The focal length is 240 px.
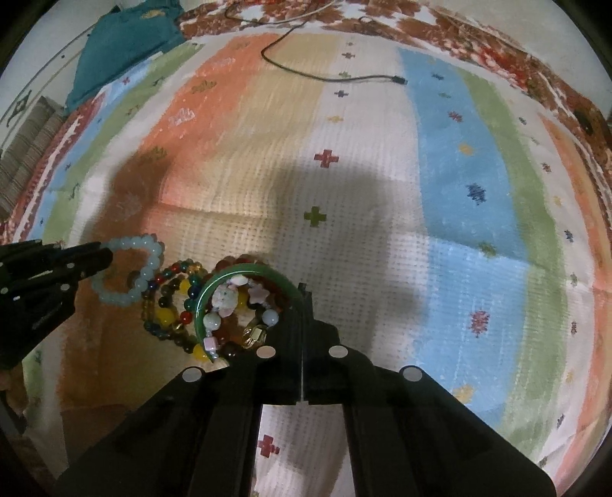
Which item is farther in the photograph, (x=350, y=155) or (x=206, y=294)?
(x=350, y=155)

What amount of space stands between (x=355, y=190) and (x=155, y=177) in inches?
7.53

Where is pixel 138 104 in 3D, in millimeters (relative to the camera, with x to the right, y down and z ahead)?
(-272, -237, 254)

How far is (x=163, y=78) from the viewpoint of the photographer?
0.907ft

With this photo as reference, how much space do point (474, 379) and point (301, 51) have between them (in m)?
0.45

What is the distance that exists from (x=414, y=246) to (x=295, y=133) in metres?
0.14

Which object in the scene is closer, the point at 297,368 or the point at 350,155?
the point at 297,368

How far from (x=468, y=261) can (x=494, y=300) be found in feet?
0.14

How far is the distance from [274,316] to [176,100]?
311mm

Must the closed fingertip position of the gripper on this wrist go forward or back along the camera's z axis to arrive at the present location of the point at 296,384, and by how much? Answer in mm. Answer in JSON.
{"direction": "back", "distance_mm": 61}

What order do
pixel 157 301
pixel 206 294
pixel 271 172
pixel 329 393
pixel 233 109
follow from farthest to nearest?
1. pixel 233 109
2. pixel 271 172
3. pixel 157 301
4. pixel 206 294
5. pixel 329 393

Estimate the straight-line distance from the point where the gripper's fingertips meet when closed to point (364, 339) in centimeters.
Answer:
4.3

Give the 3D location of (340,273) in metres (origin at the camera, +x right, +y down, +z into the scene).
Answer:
(0.023, 0.016, 0.155)

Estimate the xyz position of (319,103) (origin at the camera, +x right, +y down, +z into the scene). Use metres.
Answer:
(0.015, -0.158, 0.217)

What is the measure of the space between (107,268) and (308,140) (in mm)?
224

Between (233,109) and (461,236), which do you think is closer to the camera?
(461,236)

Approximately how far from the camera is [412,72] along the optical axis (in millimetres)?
245

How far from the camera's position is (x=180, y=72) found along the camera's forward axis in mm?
274

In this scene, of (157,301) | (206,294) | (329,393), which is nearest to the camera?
(329,393)

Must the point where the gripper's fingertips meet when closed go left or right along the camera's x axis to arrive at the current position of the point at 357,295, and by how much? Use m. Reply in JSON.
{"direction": "right", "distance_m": 0.033}

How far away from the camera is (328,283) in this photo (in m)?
0.15

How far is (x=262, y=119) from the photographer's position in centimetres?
21.2

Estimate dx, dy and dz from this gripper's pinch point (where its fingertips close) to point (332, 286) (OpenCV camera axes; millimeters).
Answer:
(17, -13, 24)

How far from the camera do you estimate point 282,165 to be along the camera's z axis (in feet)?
0.61

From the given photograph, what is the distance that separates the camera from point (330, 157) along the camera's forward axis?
0.19 meters

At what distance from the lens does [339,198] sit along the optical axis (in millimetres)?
172

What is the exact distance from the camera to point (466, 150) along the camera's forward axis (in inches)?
7.43
